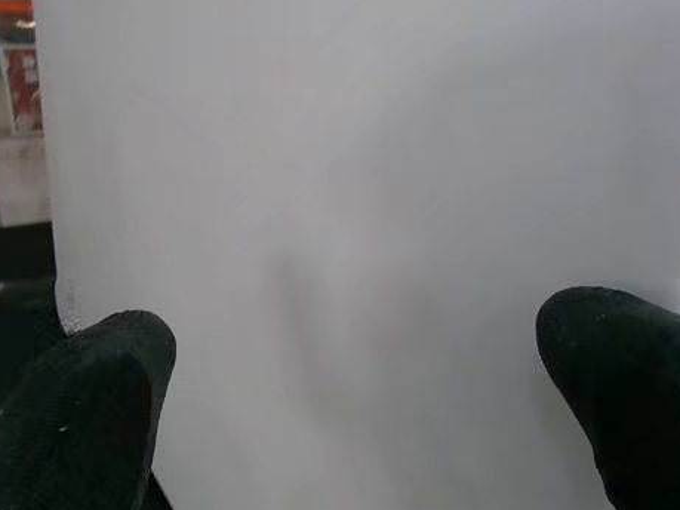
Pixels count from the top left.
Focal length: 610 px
Roughly how far is the spot at [637, 396] from the spot at [291, 288] in the actual scene, in centimeters? No need to be exact. Just the number. 14
Roughly how far is the spot at [320, 501] from the spot at [42, 448] in the actual scene, in centimeters? No need to be exact. Just the number. 16
Roughly how far is the spot at [286, 365] from the spot at [673, 203] in the actual scene, in centimeters? No need to be exact. Just the number. 14
The spot at [42, 448] — depth, in centimeters? No need to be exact. Just the number. 6
Which one is deeper in the image, the spot at [673, 203] or the spot at [320, 501]? spot at [320, 501]
What's the range from the camera to the spot at [291, 288], in centimeters? No need to be exact. Just the number. 21
Given 50 cm, is the spot at [282, 264] nearer the camera than that? yes
Where along the depth axis is the spot at [637, 396], counting from the camera, in centimeters? No need to be exact. Just the number. 8
